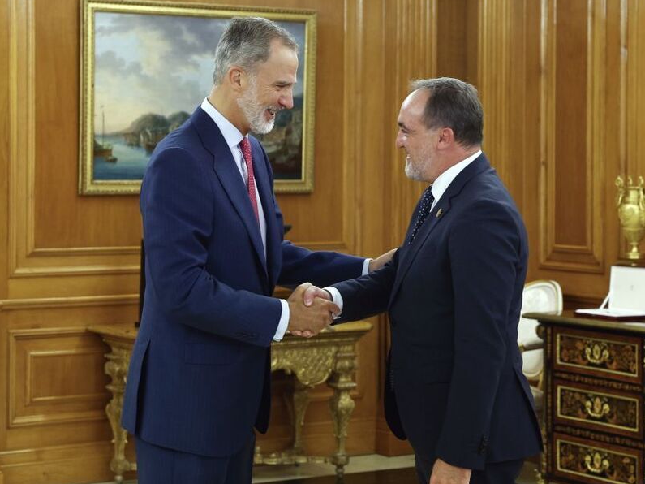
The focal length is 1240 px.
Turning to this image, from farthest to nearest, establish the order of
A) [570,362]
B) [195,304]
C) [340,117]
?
[340,117] > [570,362] > [195,304]

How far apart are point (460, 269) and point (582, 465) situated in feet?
10.8

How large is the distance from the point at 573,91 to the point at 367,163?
1329mm

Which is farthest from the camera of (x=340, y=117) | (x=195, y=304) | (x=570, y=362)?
(x=340, y=117)

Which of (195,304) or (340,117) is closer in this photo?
(195,304)

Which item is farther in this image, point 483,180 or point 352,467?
point 352,467

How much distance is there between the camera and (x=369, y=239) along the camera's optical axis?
25.0 ft

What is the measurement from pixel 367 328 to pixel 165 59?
1.89 m

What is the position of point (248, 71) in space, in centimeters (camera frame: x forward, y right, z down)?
(350, -21, -48)

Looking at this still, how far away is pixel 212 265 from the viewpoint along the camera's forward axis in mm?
3373

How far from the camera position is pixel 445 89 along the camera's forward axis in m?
3.43

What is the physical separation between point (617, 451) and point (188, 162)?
3.47m

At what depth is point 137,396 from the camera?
11.2 ft

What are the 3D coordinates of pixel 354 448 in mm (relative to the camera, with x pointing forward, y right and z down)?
(7611, 200, 1273)

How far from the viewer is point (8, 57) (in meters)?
6.52

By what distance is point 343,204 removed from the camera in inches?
298

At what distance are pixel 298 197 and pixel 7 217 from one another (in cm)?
175

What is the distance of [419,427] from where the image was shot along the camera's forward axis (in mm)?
3380

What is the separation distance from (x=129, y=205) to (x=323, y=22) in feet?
5.40

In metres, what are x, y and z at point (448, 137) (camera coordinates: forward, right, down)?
(3.43, 0.35, -0.29)

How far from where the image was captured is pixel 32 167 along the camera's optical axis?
6.62m

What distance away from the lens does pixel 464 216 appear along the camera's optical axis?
325 cm

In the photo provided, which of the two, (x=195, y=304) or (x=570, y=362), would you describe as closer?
(x=195, y=304)
